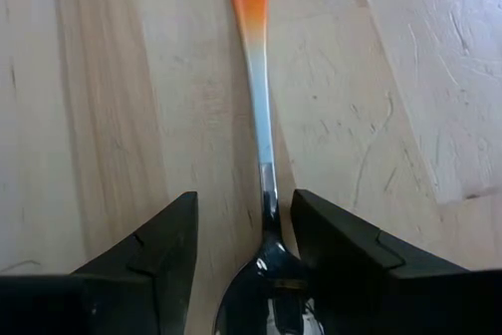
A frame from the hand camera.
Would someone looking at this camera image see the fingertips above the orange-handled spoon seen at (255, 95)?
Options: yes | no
no
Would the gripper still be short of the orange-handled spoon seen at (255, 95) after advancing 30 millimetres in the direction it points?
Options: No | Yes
No
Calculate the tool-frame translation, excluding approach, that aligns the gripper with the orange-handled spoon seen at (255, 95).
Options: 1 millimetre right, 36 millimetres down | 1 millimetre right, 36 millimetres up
1 millimetre right, 36 millimetres up
